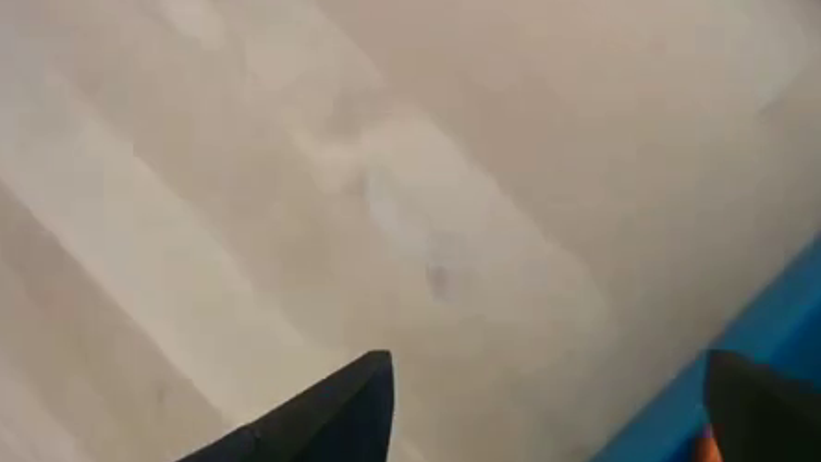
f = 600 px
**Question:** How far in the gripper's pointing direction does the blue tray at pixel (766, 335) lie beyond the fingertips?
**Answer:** About 6.0 centimeters

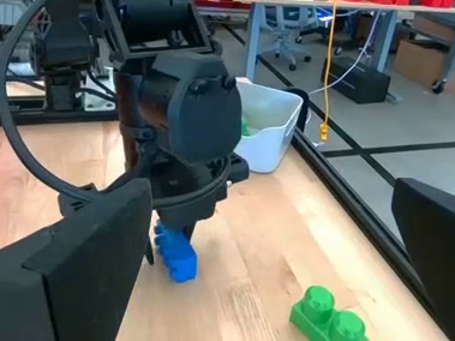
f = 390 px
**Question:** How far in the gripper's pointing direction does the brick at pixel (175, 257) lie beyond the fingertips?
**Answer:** About 21.1 centimeters

